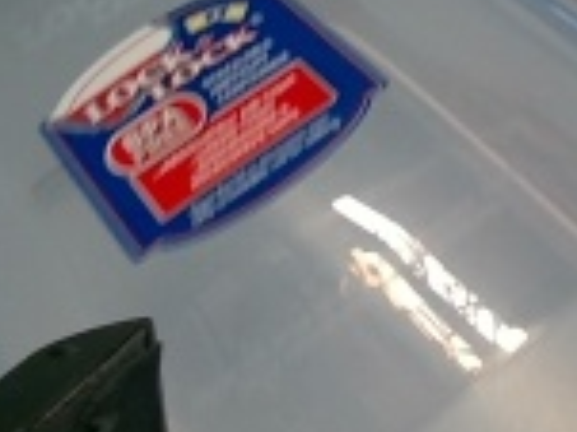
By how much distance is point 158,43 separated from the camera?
16.9 centimetres

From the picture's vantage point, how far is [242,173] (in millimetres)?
145

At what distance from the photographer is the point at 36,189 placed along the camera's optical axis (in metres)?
0.16

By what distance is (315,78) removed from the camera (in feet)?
0.50

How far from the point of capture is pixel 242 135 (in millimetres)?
149

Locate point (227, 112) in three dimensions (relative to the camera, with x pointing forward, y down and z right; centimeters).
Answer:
(15.3, -1.8, -1.0)

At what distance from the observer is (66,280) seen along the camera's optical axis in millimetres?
147

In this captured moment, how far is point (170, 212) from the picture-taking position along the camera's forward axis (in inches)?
5.72

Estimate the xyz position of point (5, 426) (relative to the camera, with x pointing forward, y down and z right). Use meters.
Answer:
(0.073, 0.018, -0.023)

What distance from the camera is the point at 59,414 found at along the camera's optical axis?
7.6 cm

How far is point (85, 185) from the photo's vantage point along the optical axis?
15.5 centimetres

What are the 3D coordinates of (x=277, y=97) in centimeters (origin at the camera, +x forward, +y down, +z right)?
(15.2, -2.0, -0.1)
